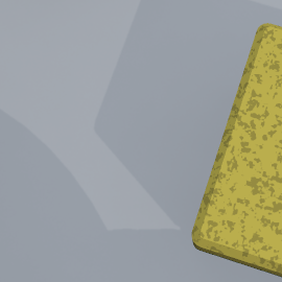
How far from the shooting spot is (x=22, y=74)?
0.17m

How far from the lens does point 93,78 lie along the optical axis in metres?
0.16

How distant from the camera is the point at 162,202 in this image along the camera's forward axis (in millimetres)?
148

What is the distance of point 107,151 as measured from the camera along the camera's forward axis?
15.5 cm

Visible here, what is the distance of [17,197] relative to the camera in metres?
0.15

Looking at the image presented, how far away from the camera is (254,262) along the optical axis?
0.339 ft

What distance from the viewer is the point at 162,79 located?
159mm

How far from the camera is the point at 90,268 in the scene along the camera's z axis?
0.478 feet

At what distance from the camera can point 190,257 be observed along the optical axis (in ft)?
0.47
